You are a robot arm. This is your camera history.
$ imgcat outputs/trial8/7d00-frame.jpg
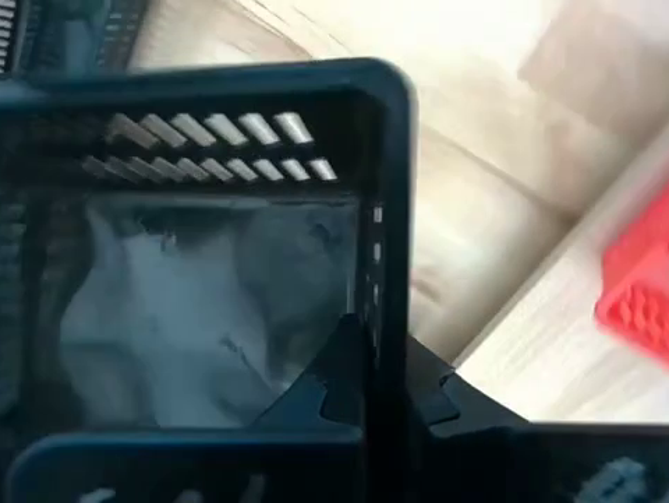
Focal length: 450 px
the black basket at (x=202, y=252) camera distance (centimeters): 15.1
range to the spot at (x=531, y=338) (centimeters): 25.9
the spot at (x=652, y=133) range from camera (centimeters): 24.7
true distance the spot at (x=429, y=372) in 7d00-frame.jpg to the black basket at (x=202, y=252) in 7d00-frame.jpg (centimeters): 9.8
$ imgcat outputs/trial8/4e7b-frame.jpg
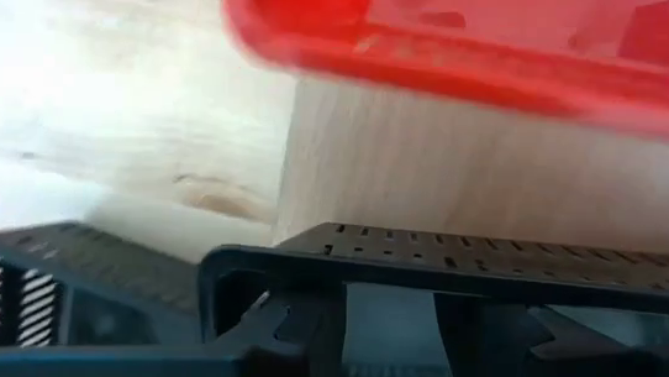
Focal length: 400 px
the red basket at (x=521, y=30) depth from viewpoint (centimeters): 13.8
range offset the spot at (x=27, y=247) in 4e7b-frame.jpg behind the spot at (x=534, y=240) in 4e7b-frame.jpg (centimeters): 3.4
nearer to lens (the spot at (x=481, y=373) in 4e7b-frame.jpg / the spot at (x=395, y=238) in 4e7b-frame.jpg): spot at (x=481, y=373) in 4e7b-frame.jpg
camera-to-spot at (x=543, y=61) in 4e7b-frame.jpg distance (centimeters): 13.2
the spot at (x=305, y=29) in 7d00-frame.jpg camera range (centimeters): 27.2
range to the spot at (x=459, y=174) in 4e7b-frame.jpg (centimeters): 12.2
